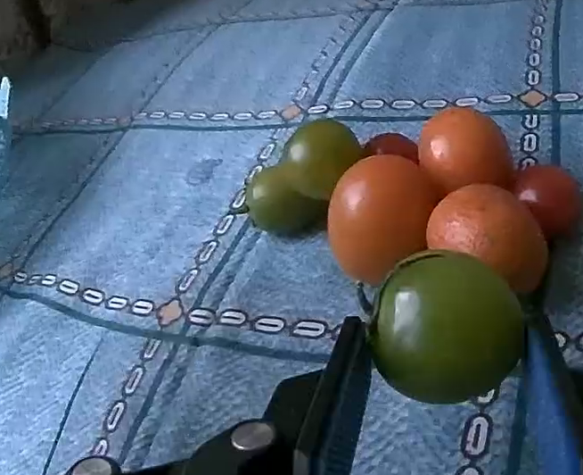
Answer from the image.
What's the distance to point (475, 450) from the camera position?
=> 13.8 cm.
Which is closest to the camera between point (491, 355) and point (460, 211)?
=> Point (491, 355).
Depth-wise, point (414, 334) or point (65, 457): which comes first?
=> Point (414, 334).
